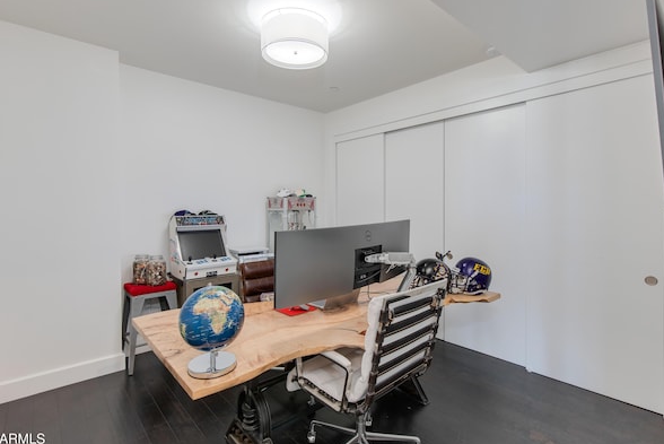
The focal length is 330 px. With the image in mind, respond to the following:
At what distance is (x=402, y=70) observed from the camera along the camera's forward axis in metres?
3.23

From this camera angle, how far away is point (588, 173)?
2546 millimetres

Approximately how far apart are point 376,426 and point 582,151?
2.47m

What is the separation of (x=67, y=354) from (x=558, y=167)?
4.15m

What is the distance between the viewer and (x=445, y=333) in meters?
3.53

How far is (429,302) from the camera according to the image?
1717 millimetres

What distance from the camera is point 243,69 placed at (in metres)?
3.17

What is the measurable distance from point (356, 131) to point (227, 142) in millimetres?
1601

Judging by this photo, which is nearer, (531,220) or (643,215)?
(643,215)

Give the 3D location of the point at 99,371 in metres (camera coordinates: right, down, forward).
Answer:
(-1.91, 1.23, 2.72)

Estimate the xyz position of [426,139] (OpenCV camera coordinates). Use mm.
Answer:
(1005, -885, 3599)

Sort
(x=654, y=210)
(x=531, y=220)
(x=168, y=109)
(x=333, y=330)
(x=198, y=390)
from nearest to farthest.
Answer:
(x=198, y=390)
(x=333, y=330)
(x=654, y=210)
(x=531, y=220)
(x=168, y=109)

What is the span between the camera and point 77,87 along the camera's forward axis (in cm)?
260

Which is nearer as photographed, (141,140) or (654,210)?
(654,210)

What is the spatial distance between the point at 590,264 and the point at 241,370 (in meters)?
2.63

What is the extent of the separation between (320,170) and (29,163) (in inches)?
123

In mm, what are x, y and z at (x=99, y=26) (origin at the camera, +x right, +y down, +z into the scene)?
(-1706, -1434, 2404)

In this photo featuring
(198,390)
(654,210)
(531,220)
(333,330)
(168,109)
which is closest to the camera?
(198,390)

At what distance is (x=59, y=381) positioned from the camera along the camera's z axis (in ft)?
8.34

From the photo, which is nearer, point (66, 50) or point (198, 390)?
point (198, 390)

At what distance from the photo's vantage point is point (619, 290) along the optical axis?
8.00 ft

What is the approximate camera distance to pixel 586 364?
2586mm

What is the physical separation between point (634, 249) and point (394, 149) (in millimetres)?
2298
